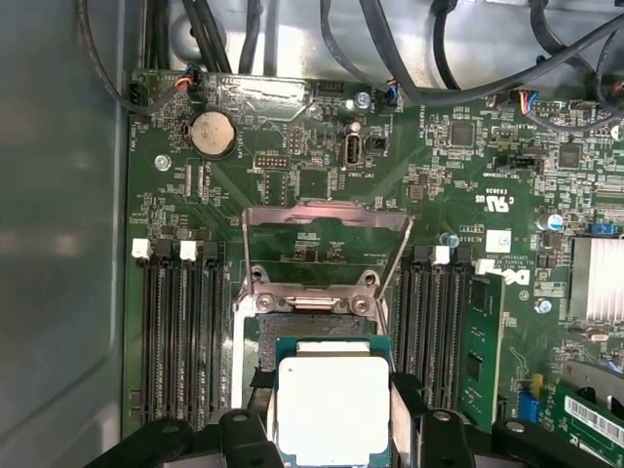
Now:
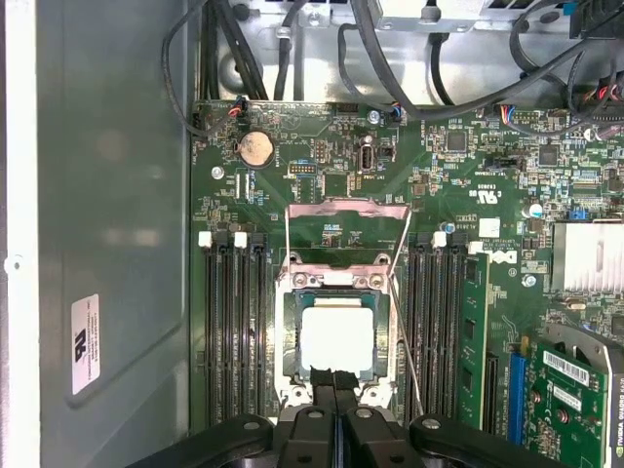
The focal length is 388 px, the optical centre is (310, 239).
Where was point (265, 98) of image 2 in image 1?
[228, 71]
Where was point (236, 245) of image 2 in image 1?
[182, 257]
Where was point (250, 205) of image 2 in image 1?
[203, 205]
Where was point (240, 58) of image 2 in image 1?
[196, 19]
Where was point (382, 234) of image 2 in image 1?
[369, 246]
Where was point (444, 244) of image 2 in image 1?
[446, 261]
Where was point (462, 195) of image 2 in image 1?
[467, 201]
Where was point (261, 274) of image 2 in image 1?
[216, 294]
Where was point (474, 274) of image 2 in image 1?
[483, 299]
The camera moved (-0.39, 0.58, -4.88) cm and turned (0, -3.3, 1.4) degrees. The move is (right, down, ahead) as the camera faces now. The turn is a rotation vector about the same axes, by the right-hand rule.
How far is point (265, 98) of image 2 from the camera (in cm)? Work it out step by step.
Same point in image 1: (228, 71)
Lens distortion: small
Without the rotation = (228, 71) rotated by (0, 3.3, -1.4) degrees = (247, 75)
Disparity in y = 75 − 98 = -23 px
Pixels from centre = 75 − 239 = -164 px
Depth = (focal length × move down − pixels from centre × move ahead) ÷ disparity = (388 × 0.58 − (-164) × (-4.88)) ÷ (-23) = (225.04 − 800.32) ÷ (-23) = -575.28 ÷ (-23) = 25.0 cm
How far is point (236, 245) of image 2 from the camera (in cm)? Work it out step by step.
Same point in image 1: (182, 257)
Lens distortion: small
Without the rotation = (182, 257) rotated by (0, 3.3, -1.4) degrees = (207, 259)
Disparity in x = 207 − 236 = -29 px
Pixels from centre = 207 − 310 = -103 px
Depth = (focal length × move right − pixels from centre × move ahead) ÷ disparity = (388 × (-0.39) − (-103) × (-4.88)) ÷ (-29) = (-151.32 − 502.64) ÷ (-29) = -653.96 ÷ (-29) = 22.6 cm
